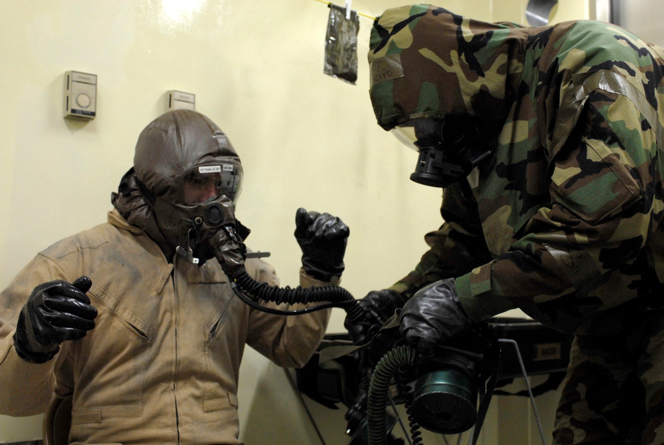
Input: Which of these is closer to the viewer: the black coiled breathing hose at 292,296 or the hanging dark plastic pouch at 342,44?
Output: black coiled breathing hose
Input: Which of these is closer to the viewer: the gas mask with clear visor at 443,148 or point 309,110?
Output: gas mask with clear visor at 443,148
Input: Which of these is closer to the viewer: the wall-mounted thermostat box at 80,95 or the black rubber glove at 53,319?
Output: black rubber glove
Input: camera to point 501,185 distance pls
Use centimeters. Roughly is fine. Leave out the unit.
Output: 180
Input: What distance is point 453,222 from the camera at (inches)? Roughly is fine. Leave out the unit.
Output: 81
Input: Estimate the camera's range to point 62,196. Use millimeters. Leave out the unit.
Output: 2251
